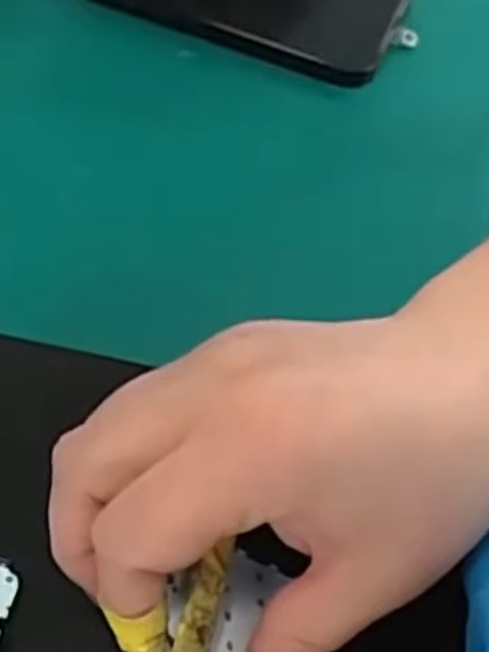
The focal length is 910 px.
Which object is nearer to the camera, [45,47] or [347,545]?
[347,545]

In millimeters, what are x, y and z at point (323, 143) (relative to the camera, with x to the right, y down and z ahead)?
(40, -95, 502)

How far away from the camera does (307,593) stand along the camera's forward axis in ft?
0.750

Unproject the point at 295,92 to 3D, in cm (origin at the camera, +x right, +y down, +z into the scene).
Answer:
(2.4, -11.5, 47.9)

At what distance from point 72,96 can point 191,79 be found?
6.0 cm

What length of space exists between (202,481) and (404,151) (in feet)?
1.165

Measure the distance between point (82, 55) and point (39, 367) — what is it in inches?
9.25

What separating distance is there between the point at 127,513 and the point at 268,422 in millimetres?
40

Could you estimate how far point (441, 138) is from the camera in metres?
0.525

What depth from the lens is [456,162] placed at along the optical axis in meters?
0.545

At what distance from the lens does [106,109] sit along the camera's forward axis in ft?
1.523

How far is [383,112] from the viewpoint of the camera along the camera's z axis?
1.633ft

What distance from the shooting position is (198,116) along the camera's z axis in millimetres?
474

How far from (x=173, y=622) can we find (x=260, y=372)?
6.7cm

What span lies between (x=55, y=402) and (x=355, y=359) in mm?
101

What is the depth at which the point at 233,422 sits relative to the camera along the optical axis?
216 millimetres

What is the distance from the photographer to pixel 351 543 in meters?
0.222

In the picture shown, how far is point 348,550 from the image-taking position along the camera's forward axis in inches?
8.77

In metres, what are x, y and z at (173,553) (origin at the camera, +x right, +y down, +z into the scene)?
(-0.016, 0.053, 0.207)
